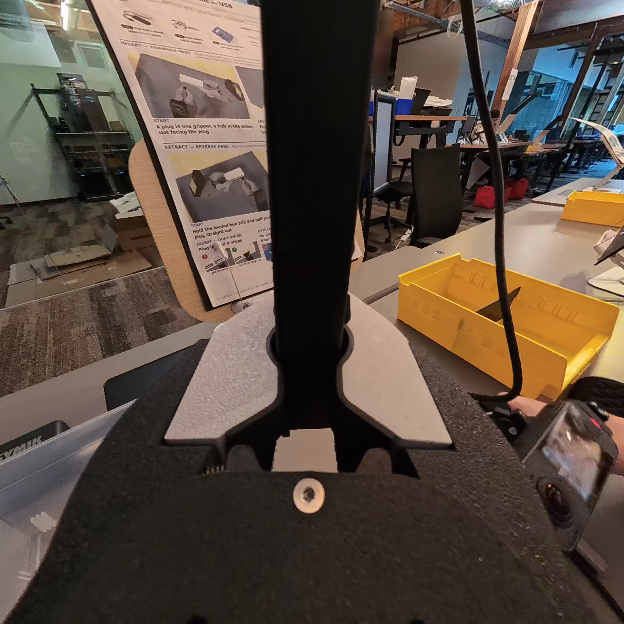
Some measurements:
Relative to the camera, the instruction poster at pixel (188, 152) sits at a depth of 319 mm.
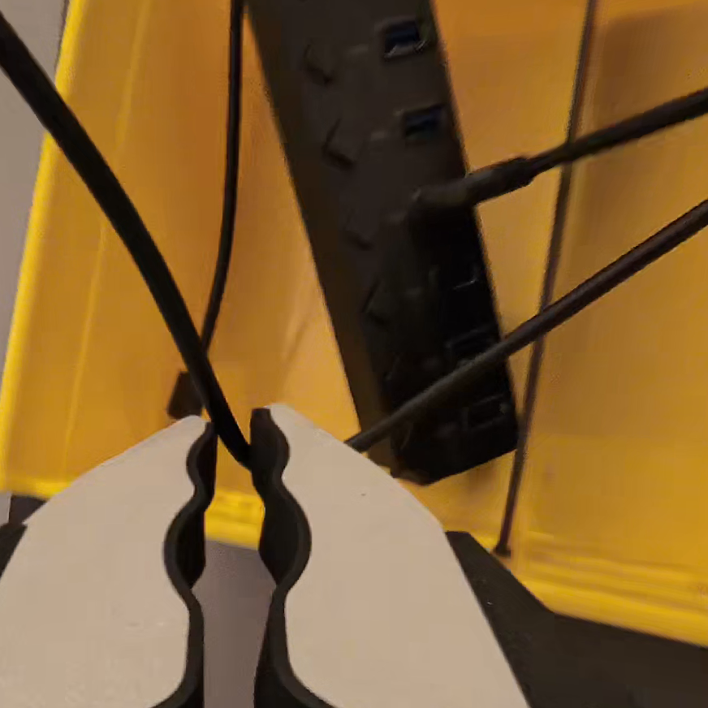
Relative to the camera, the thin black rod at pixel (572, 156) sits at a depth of 183 mm.
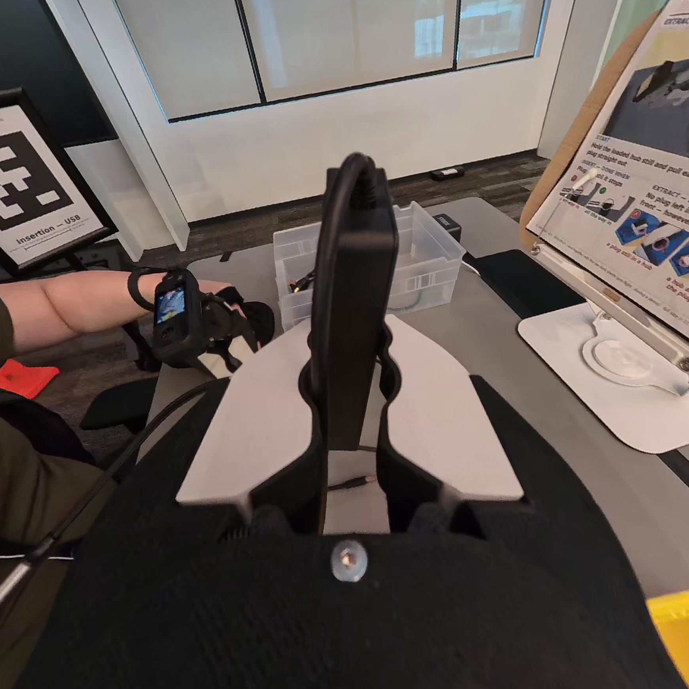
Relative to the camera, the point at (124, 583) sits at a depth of 53 mm.
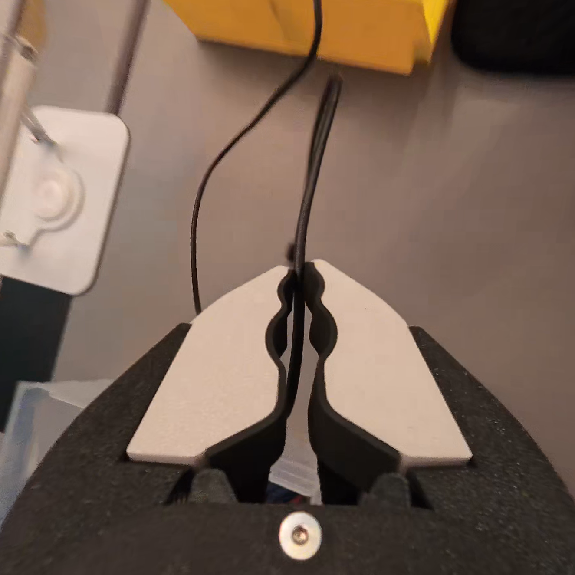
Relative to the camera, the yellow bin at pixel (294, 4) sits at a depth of 316 mm.
